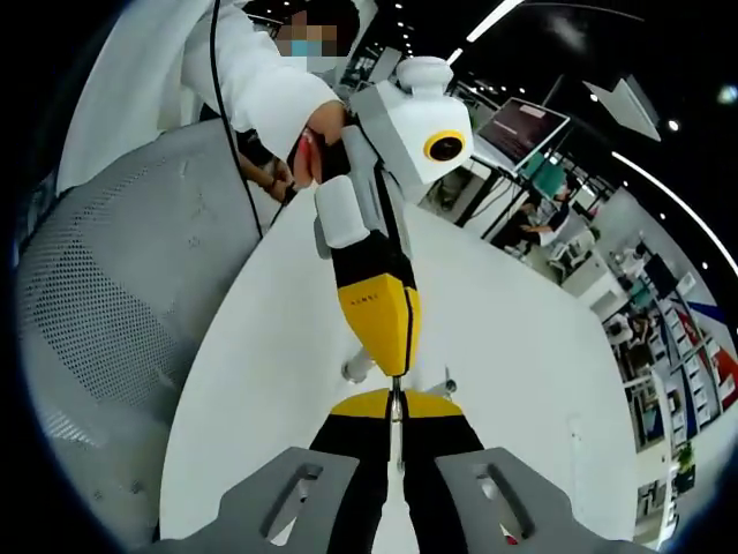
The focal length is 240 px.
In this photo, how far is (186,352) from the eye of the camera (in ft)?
0.661

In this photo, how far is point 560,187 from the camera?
1349mm

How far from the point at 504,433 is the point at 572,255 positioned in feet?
11.436

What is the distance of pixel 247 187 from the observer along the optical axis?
25.1 centimetres

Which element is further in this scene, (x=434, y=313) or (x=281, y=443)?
(x=434, y=313)

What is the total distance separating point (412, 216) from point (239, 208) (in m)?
0.348

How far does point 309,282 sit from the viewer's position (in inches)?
11.24

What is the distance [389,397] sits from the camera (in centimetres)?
10.0

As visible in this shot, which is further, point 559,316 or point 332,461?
point 559,316

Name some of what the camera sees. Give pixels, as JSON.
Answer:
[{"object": "thin cotter pin", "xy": [397, 429]}]

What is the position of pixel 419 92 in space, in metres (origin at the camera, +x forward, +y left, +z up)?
(0.114, -0.021, 0.114)

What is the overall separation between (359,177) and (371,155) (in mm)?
33

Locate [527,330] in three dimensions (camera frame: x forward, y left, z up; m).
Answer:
(0.420, -0.286, -0.096)

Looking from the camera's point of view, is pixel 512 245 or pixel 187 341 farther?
pixel 512 245

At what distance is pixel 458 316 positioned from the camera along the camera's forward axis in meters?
0.357

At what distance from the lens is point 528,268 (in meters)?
0.628

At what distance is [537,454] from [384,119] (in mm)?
435

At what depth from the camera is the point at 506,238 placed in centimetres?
206.0
